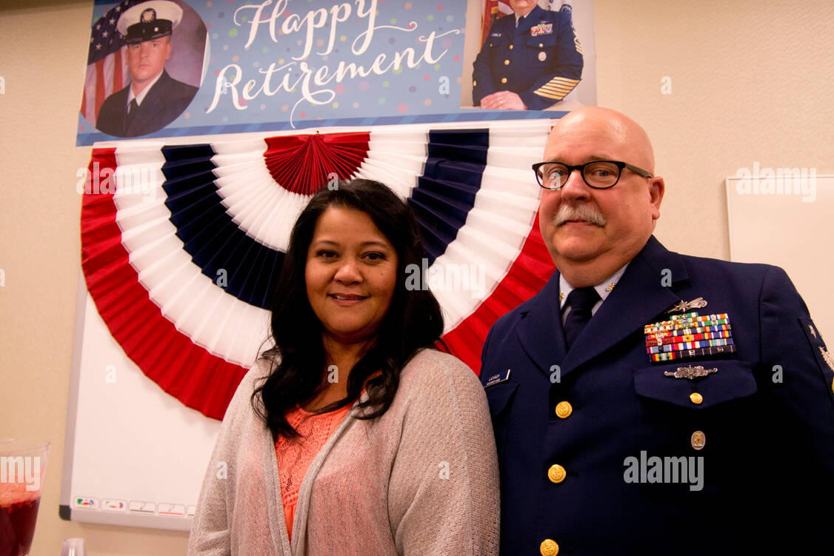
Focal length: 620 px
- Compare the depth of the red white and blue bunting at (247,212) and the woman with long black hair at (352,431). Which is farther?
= red white and blue bunting
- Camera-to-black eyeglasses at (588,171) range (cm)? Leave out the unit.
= 82.5
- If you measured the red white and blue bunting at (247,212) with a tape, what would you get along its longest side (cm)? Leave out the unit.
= 96.5
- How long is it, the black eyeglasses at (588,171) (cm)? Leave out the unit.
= 15.7
